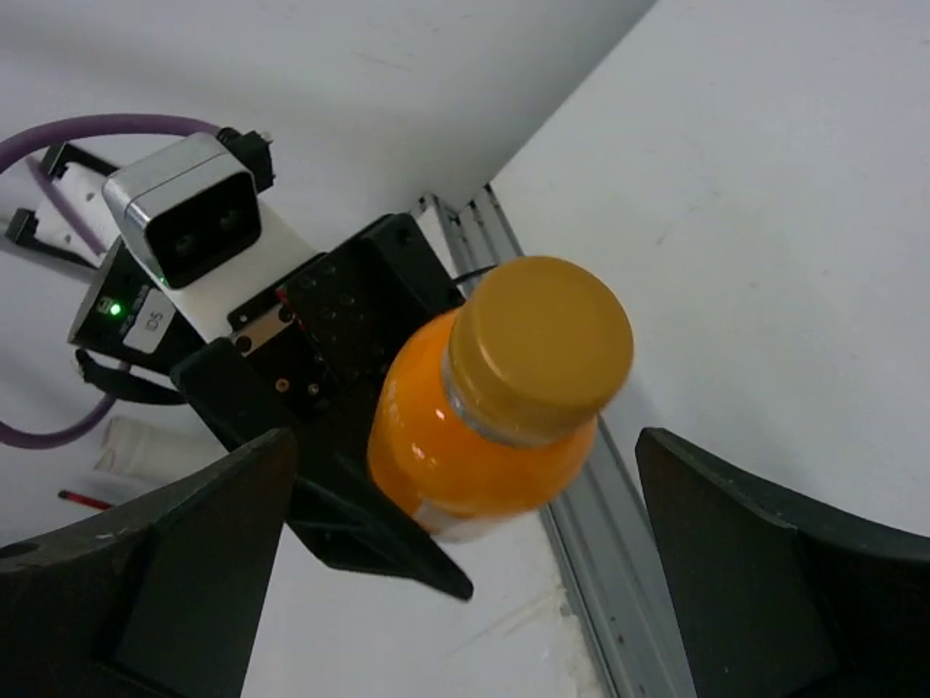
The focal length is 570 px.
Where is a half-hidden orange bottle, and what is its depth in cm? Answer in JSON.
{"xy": [496, 393], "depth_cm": 12.0}
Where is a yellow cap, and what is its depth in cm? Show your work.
Location: (541, 342)
Opposite edges: (484, 423), (594, 277)
Size in the image = √((594 - 484)² + (423 - 277)²) = 183 px
Real size ≈ 4.2 cm
Depth = focal length · real size / size in the image = 570 · 4.2 / 183 = 13.1 cm
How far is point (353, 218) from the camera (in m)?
0.834
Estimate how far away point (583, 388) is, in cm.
11.7
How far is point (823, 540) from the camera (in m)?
0.074
